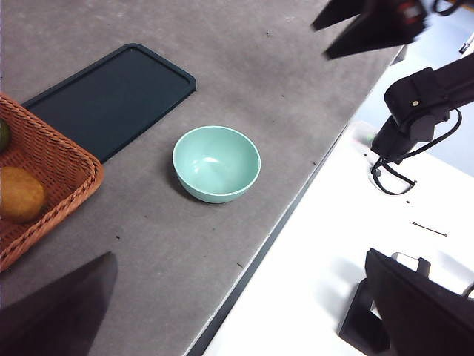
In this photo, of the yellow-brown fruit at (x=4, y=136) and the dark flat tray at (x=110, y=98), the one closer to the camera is the yellow-brown fruit.
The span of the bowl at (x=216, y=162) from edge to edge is 4.8 inches.
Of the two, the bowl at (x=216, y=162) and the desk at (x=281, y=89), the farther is the desk.
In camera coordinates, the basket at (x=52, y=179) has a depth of 17.6 inches.
